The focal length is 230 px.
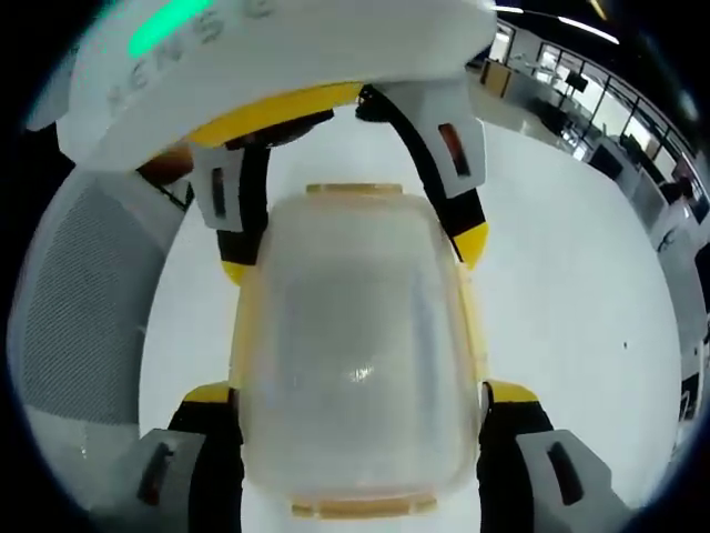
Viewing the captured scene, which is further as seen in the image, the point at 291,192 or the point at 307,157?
the point at 307,157

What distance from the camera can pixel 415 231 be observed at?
6.87 inches

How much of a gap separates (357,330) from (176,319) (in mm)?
171

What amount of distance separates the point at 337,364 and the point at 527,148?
0.545 meters

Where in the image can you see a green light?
[169, 26]

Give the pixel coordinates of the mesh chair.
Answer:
(78,311)

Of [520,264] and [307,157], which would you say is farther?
[307,157]

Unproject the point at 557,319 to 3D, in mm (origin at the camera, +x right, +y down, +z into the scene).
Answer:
(207, 51, 176)

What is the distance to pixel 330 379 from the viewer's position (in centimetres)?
13.0

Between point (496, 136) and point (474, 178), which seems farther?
point (496, 136)

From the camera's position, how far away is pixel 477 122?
6.8 centimetres

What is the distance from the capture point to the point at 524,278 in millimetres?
199

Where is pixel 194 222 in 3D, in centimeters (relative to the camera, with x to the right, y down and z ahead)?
(-19.4, -5.7, 22.0)

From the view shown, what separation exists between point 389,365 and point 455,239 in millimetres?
83

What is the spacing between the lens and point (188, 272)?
189 mm

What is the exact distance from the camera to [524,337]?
0.169 m

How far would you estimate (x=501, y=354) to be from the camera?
162 millimetres

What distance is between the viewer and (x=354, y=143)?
295 millimetres

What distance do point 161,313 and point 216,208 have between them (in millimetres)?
170
